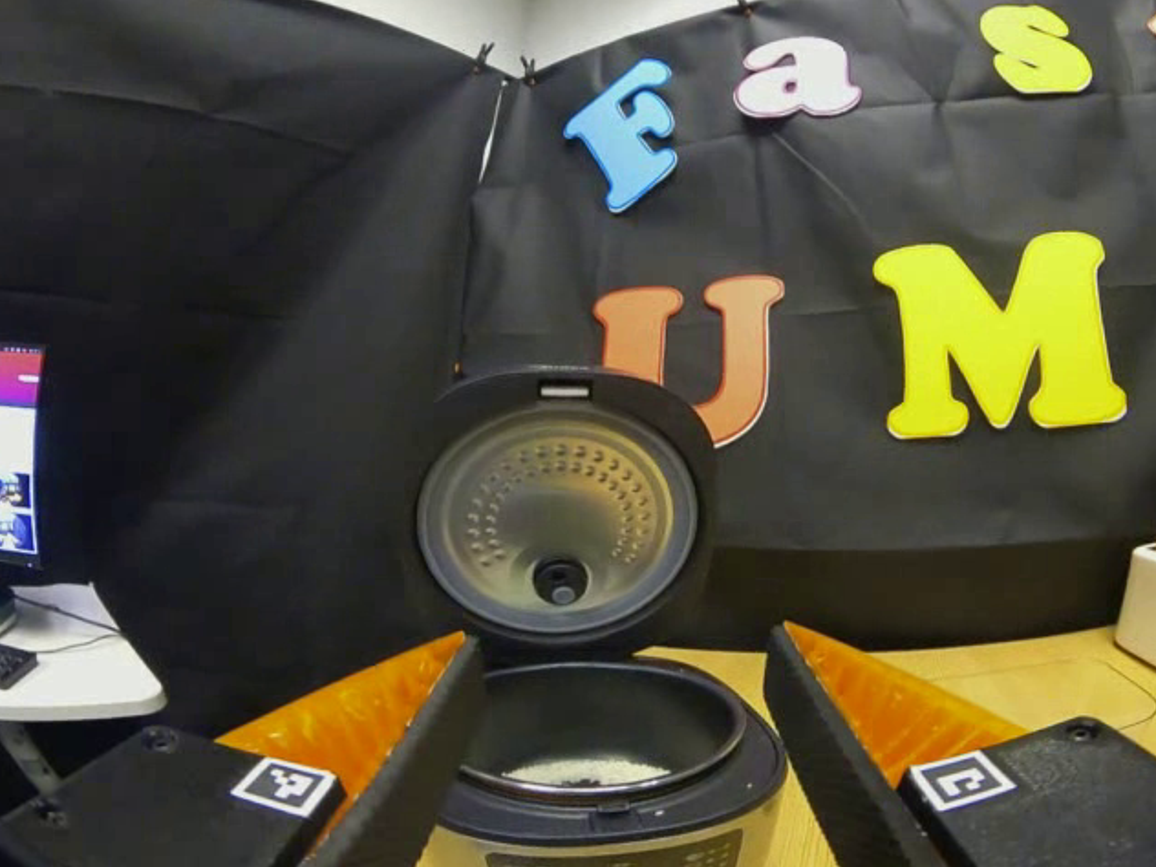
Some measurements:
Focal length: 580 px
the lid at [560, 513] measured width (cm): 19.3
the lid at [560, 513] range from camera (cm): 36.9
